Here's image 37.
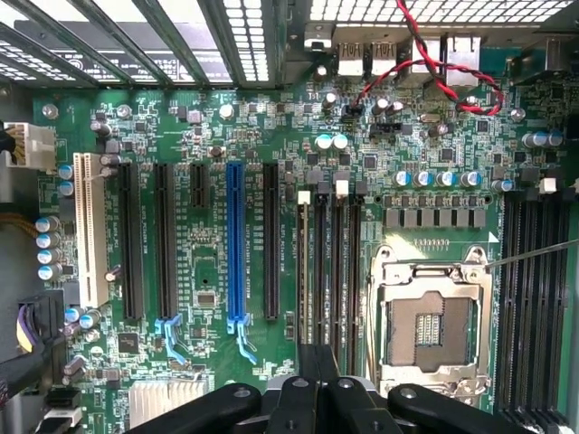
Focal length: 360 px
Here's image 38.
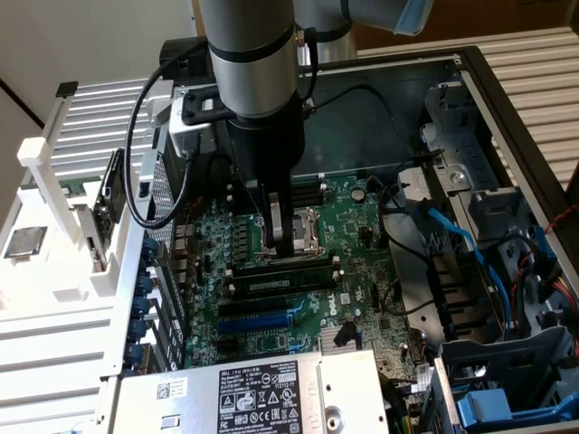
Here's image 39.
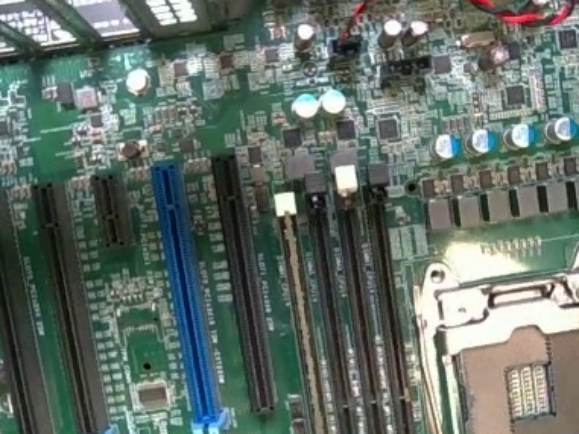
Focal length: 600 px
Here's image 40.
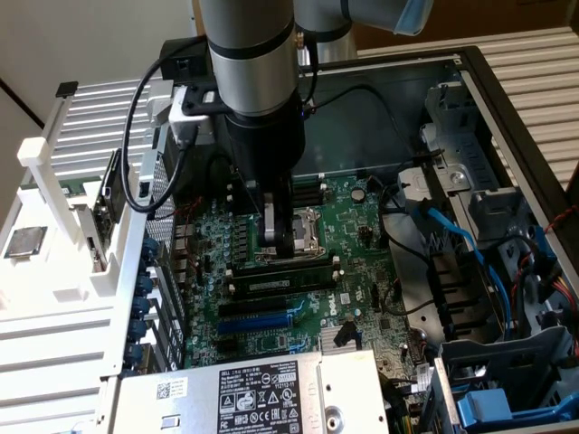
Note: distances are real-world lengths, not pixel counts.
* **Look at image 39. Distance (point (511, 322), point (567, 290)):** 0.024 meters
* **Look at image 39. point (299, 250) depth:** 0.211 meters
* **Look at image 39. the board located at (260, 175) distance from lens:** 0.211 meters
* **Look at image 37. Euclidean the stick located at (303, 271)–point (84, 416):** 0.163 meters
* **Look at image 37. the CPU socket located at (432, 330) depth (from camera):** 0.219 meters
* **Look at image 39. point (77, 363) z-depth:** 0.206 meters
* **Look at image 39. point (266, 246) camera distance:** 0.212 meters
